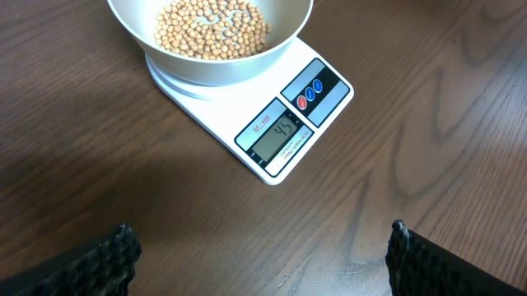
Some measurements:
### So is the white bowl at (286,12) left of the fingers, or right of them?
right

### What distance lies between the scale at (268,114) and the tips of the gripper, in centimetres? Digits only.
19.1

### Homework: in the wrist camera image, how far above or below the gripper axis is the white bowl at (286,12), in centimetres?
7.6 up

